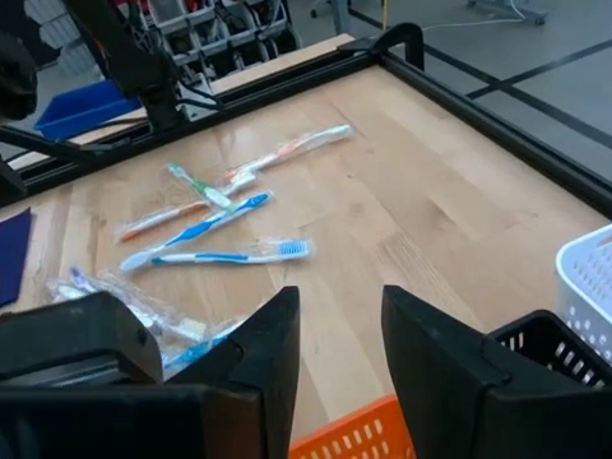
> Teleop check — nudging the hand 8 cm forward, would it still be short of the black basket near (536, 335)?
Yes.
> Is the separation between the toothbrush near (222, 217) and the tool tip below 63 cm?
Yes.
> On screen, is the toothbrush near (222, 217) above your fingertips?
Yes.
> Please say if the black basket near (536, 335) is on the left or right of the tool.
The answer is right.
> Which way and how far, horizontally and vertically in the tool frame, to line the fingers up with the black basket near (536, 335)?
Go 14.2 cm right and 10.0 cm down.
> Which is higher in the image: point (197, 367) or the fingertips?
The fingertips are higher in the image.
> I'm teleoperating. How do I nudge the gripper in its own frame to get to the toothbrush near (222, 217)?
It's 10.1 cm left, 10.0 cm down and 36.5 cm forward in the gripper's frame.
